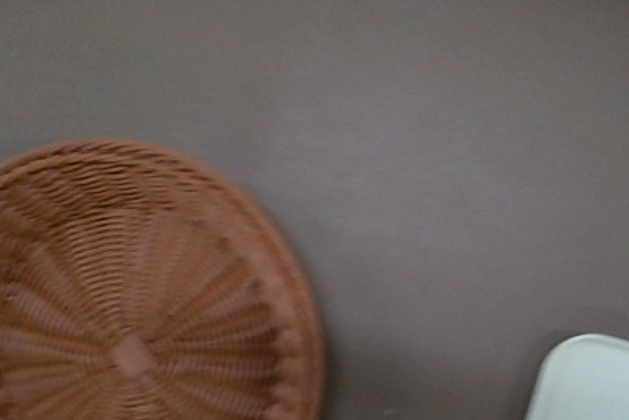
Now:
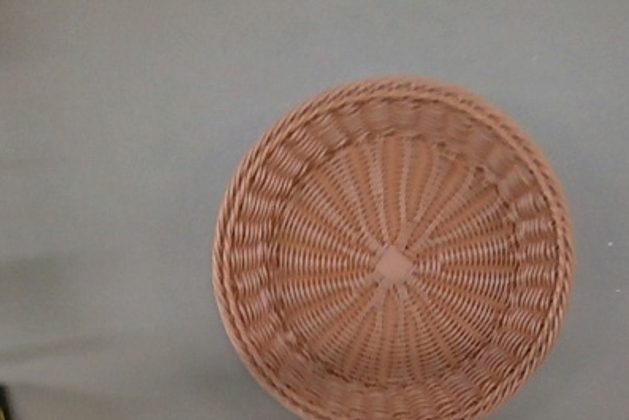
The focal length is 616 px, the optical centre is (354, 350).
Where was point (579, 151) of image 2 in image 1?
[381, 298]
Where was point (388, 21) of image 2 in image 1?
[210, 86]
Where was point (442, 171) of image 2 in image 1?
[217, 270]
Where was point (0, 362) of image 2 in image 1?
out of view
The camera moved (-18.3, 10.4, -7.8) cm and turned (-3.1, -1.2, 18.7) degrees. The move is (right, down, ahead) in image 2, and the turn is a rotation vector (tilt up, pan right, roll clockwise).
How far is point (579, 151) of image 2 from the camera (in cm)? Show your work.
In image 1: (381, 298)
Lens distortion: small
Without the rotation = (381, 298) rotated by (3.1, 1.2, -18.7) degrees = (370, 257)
Parallax in x = 370 − 579 = -209 px
Pixels from centre = 370 − 354 = 16 px
Depth = (focal length × move right − pixels from centre × move ahead) / parallax = (616 × (-18.3) − 16 × (-7.8)) / (-209) = (-11272.8 − (-124.8)) / (-209) = -11148 / (-209) = 53.3 cm
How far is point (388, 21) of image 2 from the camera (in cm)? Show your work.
In image 1: (210, 86)
Lens distortion: small
Without the rotation = (210, 86) rotated by (3.1, 1.2, -18.7) degrees = (137, 108)
Parallax in x = 137 − 388 = -251 px
Pixels from centre = 137 − 354 = -217 px
Depth = (focal length × move right − pixels from centre × move ahead) / parallax = (616 × (-18.3) − (-217) × (-7.8)) / (-251) = (-11272.8 − 1692.6) / (-251) = -12965.4 / (-251) = 51.7 cm
